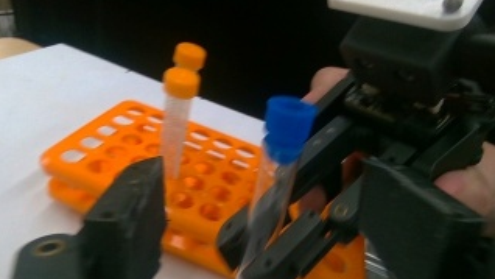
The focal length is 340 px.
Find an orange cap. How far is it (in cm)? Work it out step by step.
Position in the image: (181, 78)
Edge pixels: (164, 78), (197, 87)
Size in the image = √((197 − 164)² + (87 − 78)²) = 34 px
Actual size ≈ 2.0 cm
Distance = focal length × actual size ÷ size in the image = 340 × 2.0 ÷ 34 = 20.0 cm
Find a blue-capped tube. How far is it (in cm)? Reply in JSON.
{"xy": [290, 113], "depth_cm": 11.1}
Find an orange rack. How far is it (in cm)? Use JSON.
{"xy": [115, 141], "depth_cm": 27.7}
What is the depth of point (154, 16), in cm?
113.5
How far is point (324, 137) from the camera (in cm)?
16.4
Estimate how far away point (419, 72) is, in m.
0.12
